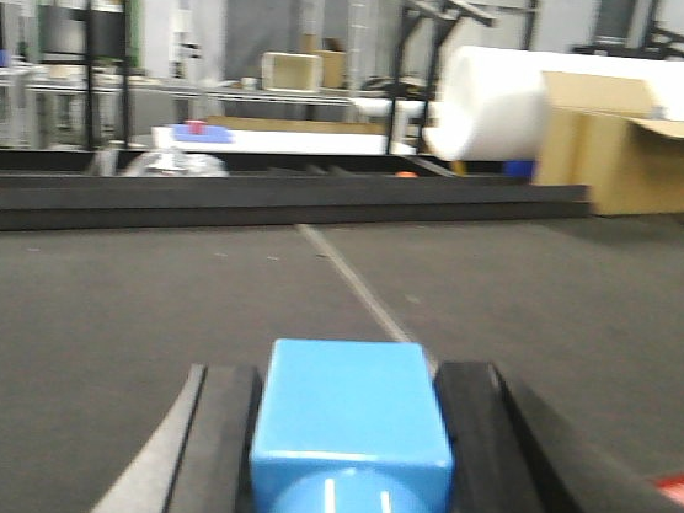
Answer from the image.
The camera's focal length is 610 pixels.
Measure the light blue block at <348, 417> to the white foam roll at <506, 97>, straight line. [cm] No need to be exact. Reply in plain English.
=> The light blue block at <348, 417> and the white foam roll at <506, 97> sit about 174 centimetres from each other.
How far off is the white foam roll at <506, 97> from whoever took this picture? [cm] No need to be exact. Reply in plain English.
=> Measured from the camera, the white foam roll at <506, 97> is 170 centimetres away.
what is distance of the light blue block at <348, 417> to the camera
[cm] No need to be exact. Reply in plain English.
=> The distance between the lens and the light blue block at <348, 417> is 10 centimetres.
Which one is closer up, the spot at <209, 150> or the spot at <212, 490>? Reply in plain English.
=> Of the two, the spot at <209, 150> and the spot at <212, 490>, the one nearest the camera is the spot at <212, 490>.
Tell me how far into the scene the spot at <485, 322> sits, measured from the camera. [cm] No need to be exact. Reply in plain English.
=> From where the picture was taken, the spot at <485, 322> is about 87 centimetres away.
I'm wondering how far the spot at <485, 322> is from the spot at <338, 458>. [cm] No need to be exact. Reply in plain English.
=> Straight-line distance, the spot at <338, 458> to the spot at <485, 322>: 81 centimetres.
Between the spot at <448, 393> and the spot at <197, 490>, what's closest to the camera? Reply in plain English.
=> Between the spot at <448, 393> and the spot at <197, 490>, the one that comes first in depth is the spot at <197, 490>.
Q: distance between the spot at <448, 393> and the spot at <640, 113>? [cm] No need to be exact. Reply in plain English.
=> Between the spot at <448, 393> and the spot at <640, 113>, the distance is 176 centimetres.
